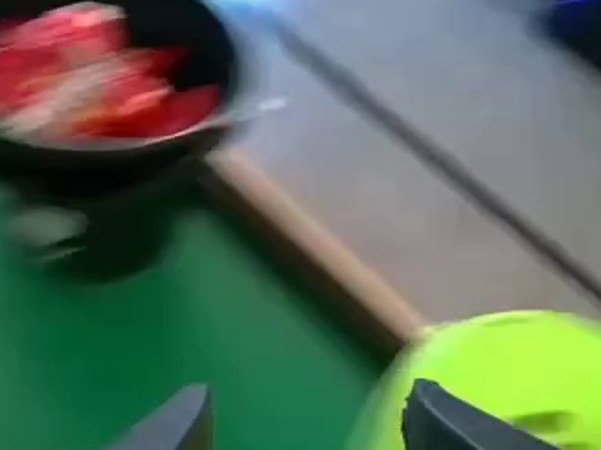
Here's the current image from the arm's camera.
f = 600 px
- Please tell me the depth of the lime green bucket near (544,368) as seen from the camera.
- 252 mm
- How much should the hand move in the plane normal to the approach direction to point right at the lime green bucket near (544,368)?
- 111 mm right and 58 mm down
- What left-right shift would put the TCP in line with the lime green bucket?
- 111 mm right
